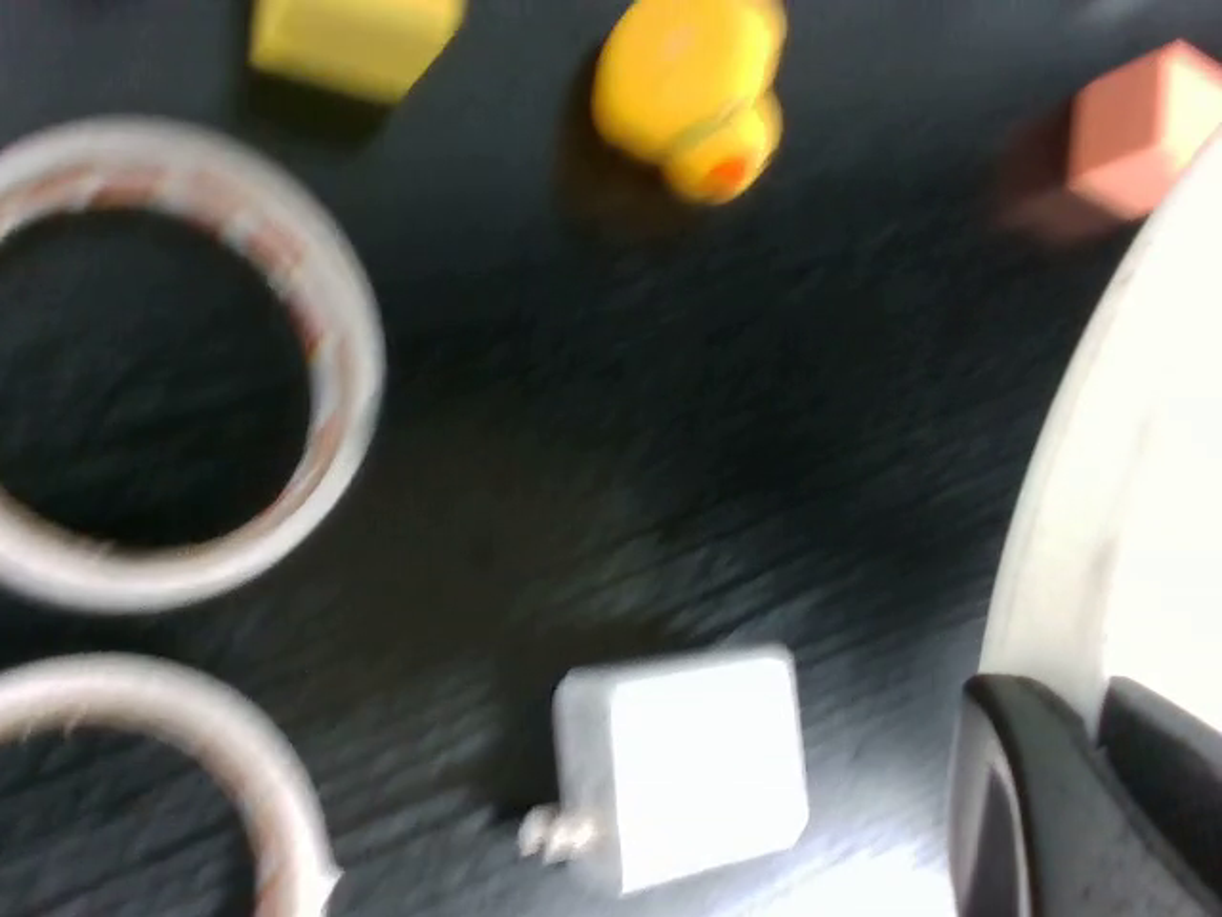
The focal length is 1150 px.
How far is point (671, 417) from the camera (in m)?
0.33
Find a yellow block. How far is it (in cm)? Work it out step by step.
Position in the image: (354, 37)
Opposite edges: (249, 53), (440, 53)
Apparent size = 440 - 249 = 191 px
Physical size ≈ 4.8 cm
Depth = focal length × physical size / apparent size = 1150 × 4.8 / 191 = 28.9 cm
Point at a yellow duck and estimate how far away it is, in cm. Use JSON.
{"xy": [688, 86], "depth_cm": 30.5}
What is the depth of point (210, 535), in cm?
26.4
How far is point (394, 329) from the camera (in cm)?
29.5
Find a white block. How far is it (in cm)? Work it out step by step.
Position in the image: (676, 767)
Opposite edges: (560, 786), (803, 756)
Apparent size = √((803 - 560)² + (786 - 756)²) = 245 px
Physical size ≈ 6.3 cm
Depth = focal length × physical size / apparent size = 1150 × 6.3 / 245 = 29.6 cm
